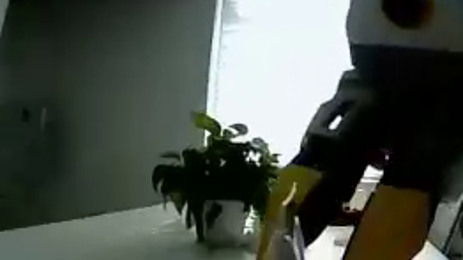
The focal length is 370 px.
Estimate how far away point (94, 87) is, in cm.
270.6
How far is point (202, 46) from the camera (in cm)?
262.5
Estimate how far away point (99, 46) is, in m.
2.745
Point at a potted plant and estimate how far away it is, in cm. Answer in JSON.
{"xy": [218, 177], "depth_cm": 96.2}
